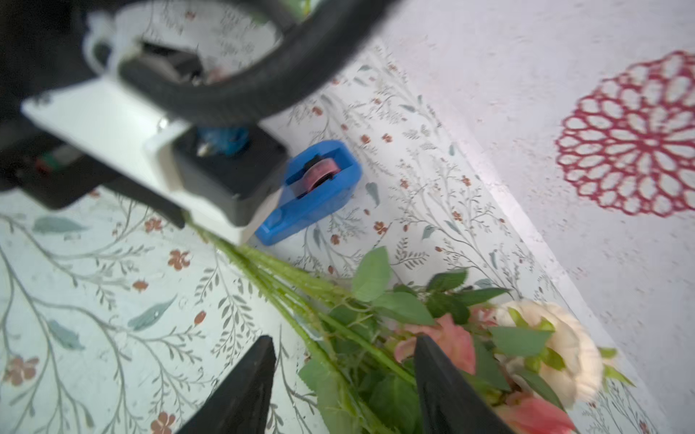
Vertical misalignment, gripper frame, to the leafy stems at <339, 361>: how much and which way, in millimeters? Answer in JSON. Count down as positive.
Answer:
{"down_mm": 81}
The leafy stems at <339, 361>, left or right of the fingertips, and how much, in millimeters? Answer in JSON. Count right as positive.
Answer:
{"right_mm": -5}
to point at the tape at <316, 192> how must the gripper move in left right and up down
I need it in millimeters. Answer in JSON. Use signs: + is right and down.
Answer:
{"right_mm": -29, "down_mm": -1}
